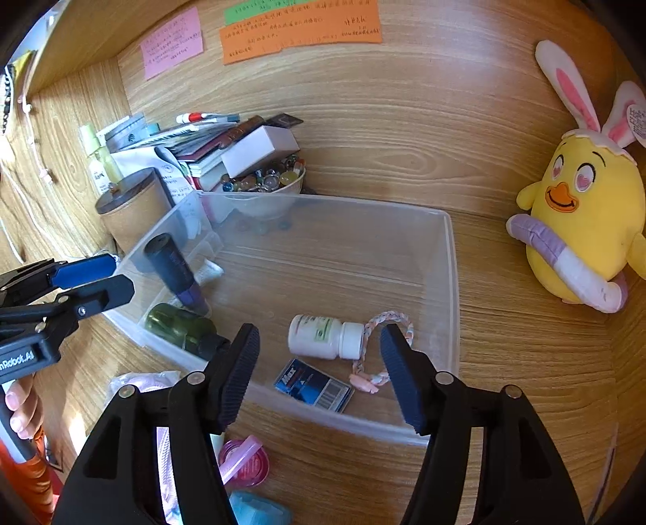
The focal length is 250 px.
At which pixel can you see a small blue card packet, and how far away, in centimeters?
[313, 386], 15.7 centimeters

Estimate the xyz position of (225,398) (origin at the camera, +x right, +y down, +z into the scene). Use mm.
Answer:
(-29, 41, 68)

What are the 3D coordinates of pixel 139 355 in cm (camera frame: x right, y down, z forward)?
(-17.9, 8.8, 19.2)

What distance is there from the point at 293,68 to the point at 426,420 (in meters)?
0.340

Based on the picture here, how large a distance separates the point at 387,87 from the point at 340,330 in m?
0.258

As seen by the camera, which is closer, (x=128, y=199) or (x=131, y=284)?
(x=131, y=284)

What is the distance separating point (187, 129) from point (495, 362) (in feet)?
1.250

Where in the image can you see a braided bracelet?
(365, 382)

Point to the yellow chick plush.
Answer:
[582,226]

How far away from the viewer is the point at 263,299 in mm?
228

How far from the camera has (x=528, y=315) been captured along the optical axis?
0.570 ft

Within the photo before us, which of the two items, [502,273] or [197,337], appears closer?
[197,337]

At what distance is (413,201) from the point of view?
31.0cm

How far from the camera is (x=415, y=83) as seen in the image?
8.02 inches

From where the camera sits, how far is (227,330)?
0.680 feet

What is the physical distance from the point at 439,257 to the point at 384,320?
0.216 feet

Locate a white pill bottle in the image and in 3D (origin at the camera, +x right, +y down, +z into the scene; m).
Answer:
(323,337), at (0.003, 0.045, 0.158)

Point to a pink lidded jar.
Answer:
[244,463]

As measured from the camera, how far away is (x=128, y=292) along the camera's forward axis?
0.119 metres

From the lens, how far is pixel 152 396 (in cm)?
6.5

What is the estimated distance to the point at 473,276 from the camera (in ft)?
0.714

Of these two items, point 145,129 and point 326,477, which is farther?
point 145,129
